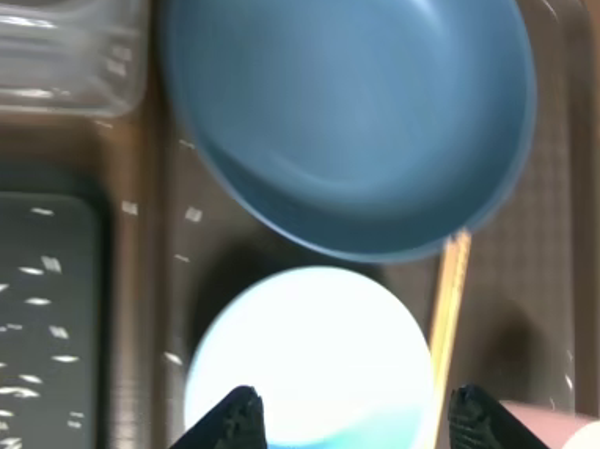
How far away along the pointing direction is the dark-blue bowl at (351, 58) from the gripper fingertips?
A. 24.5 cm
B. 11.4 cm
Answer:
A
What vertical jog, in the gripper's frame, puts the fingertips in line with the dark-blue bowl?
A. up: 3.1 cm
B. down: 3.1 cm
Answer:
A
